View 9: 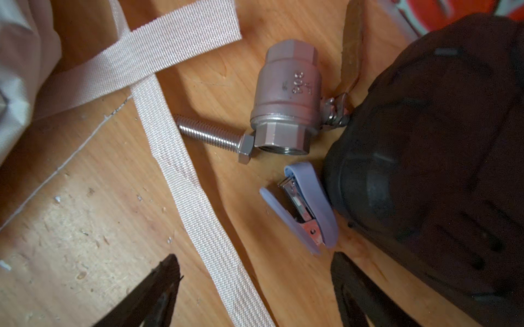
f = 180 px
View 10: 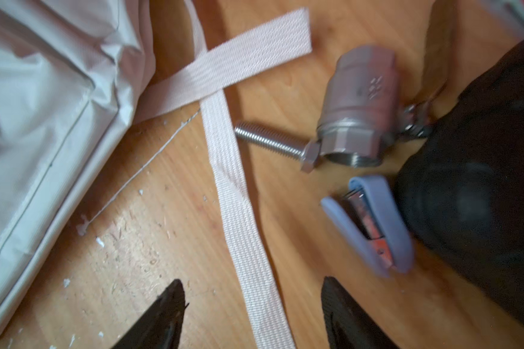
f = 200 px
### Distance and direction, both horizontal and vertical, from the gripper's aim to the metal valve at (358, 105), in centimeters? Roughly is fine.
6 to the right / 7 up

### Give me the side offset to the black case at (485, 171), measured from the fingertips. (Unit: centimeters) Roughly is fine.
10 to the right

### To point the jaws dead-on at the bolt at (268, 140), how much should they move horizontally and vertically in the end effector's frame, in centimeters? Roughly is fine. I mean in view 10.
1 to the right / 4 up

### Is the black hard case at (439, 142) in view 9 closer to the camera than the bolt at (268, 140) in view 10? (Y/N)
Y

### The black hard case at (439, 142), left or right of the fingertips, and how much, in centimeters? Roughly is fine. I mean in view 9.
9 to the right

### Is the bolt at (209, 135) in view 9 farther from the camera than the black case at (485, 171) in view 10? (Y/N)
Y

